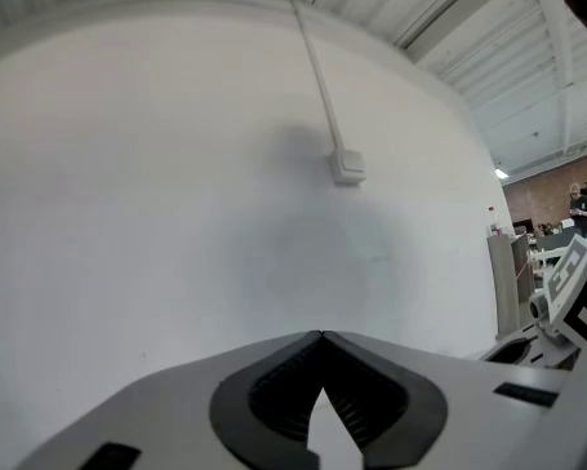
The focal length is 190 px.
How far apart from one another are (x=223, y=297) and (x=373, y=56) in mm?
1300

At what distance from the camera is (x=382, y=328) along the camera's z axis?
0.46m

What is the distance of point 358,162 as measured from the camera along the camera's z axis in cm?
48.6

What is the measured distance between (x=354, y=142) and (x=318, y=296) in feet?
1.55

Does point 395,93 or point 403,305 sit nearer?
point 403,305

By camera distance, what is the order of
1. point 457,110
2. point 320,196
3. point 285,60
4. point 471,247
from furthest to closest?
point 457,110 > point 471,247 > point 285,60 > point 320,196

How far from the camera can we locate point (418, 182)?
63.9cm

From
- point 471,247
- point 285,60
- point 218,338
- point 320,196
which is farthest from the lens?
point 471,247

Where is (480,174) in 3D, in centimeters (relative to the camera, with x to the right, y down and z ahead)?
(128.5, -43.1, 95.8)

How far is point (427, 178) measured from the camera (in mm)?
669

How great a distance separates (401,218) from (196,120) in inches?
25.18

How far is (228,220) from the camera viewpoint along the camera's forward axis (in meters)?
0.40

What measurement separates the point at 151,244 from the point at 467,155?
1626 mm

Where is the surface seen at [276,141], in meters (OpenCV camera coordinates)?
(-0.047, -0.237, 0.470)

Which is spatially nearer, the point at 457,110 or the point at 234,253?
the point at 234,253

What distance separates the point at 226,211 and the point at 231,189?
0.166ft

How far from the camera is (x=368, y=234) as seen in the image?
19.79 inches

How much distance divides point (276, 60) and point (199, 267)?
68.8 centimetres

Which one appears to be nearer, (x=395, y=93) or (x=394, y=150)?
(x=394, y=150)

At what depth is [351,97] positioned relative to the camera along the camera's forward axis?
2.011 ft

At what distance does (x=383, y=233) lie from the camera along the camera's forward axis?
523 mm

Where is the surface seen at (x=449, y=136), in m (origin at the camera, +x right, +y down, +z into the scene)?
(0.926, -0.613, 0.879)

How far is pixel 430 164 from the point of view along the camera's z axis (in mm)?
701
